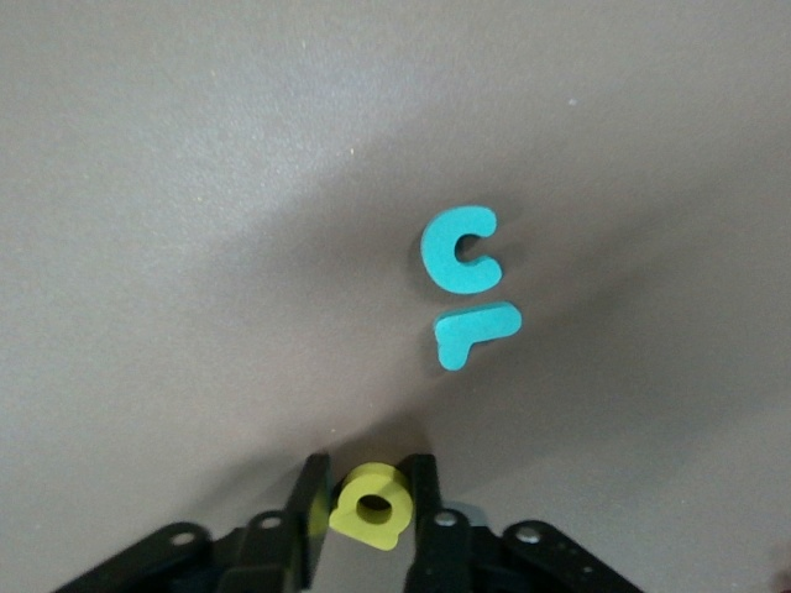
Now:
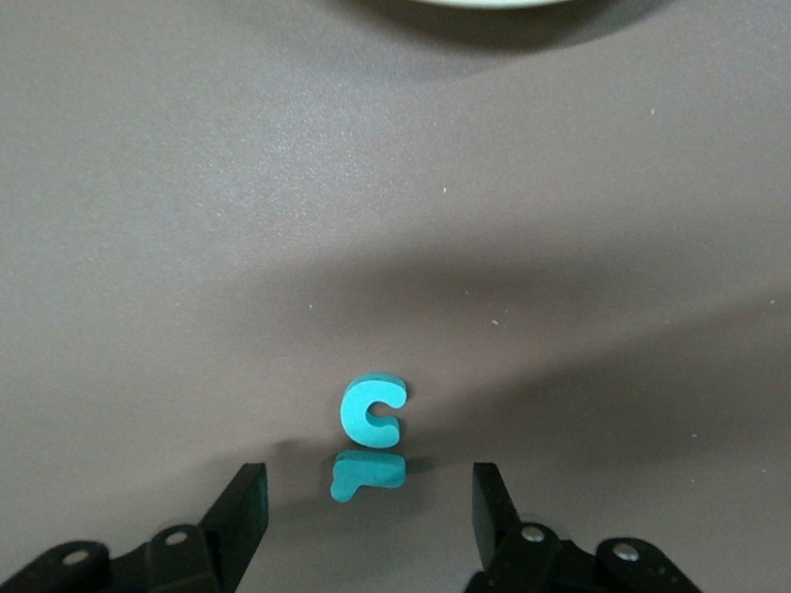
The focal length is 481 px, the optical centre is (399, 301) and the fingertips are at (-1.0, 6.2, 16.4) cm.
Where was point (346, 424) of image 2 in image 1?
[434, 270]
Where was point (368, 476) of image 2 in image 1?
[478, 330]
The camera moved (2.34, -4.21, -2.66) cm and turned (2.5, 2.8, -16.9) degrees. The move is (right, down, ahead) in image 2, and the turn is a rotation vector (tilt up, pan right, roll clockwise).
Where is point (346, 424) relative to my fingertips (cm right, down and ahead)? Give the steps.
Match in image 1: (434, 270)
Lens distortion: small
Without the rotation = (434, 270) rotated by (-2.5, -2.8, 16.9) degrees = (415, 299)
Parallax in y = 299 - 424 = -125 px
Pixels from centre = 299 - 301 = -2 px
Depth = (focal length · move down - pixels from centre · move ahead) / parallax = (481 · (-4.21) - (-2) · (-2.66)) / (-125) = (-2025.01 - 5.32) / (-125) = -2030.33 / (-125) = 16.2 cm
Right of the camera = (x - centre x) · depth / focal length = (346 - 399) · 16.2 / 481 = -1.8 cm
Down from the camera = (y - centre y) · depth / focal length = (424 - 301) · 16.2 / 481 = 4.1 cm
From the fingertips = (right, down, depth) - fingertips = (-1.8, 4.1, 16.2) - (-1.0, 6.2, 16.4) = (-0.8, -2.1, -0.2) cm
If I closed now, would that point be between the fingertips? no
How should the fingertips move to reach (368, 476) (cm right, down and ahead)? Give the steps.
Match in image 1: (478, 330)
Lens distortion: small
Without the rotation = (478, 330) rotated by (-2.5, -2.8, 16.9) degrees = (440, 369)
Parallax in y = 369 - 476 = -107 px
Pixels from centre = 369 - 301 = 68 px
Depth = (focal length · move down - pixels from centre · move ahead) / parallax = (481 · (-4.21) - 68 · (-2.66)) / (-107) = (-2025.01 - (-180.88)) / (-107) = -1844.13 / (-107) = 17.2 cm
Right of the camera = (x - centre x) · depth / focal length = (368 - 399) · 17.2 / 481 = -1.1 cm
Down from the camera = (y - centre y) · depth / focal length = (476 - 301) · 17.2 / 481 = 6.3 cm
From the fingertips = (right, down, depth) - fingertips = (-1.1, 6.3, 17.2) - (-1.0, 6.2, 16.4) = (-0.1, 0.1, 0.8) cm
If I closed now, would that point be between the fingertips? maybe
